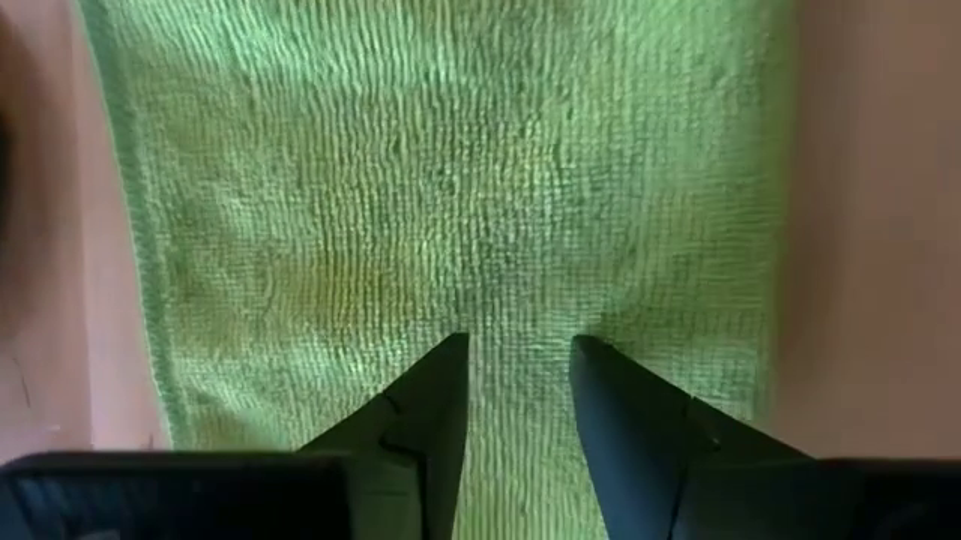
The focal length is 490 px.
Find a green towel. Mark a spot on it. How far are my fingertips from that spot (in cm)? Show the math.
Where the fingertips would meet: pixel (529, 359), depth ≈ 11.0 cm
Green towel: pixel (422, 170), depth ≈ 11.1 cm
Forward = object depth − fingertip depth = 11.1 − 11.0 = 0.1 cm
Right of the fingertips ≈ -2.4 cm
Down from the fingertips ≈ -4.3 cm
Total distance = √(forward² + right² + down²) = √(0.1² + (-2.4)² + (-4.3)²) = 4.9 cm
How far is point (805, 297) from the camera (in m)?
0.108
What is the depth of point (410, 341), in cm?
12.2
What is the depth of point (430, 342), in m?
0.121
